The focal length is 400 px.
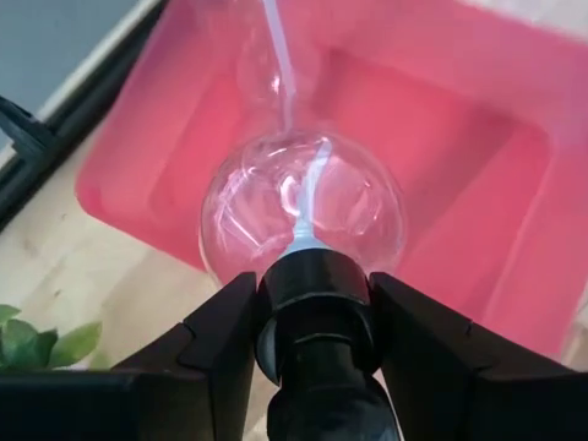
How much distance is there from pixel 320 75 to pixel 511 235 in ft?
0.525

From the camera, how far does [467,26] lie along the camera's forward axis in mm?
222

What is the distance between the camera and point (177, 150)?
0.269 metres

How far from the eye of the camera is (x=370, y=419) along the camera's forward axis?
63mm

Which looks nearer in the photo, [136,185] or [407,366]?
[407,366]

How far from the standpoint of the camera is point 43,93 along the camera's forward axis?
28.4 cm

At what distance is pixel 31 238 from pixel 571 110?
0.364 metres

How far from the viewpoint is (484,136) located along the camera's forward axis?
0.258 meters

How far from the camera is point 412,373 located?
7.9cm

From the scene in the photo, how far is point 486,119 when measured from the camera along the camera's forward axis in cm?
26.0

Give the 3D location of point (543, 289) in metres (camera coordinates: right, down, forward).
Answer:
(0.149, 0.041, 0.241)

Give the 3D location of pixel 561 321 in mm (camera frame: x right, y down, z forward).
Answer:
(158, 60, 237)

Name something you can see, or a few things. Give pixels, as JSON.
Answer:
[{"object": "clear pump bottle", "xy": [301, 210]}]

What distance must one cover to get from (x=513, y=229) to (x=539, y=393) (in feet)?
0.745

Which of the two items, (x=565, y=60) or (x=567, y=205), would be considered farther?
(x=567, y=205)

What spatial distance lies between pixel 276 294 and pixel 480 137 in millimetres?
226

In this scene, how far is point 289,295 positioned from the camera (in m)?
0.078

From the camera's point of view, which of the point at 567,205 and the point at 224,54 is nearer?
the point at 567,205
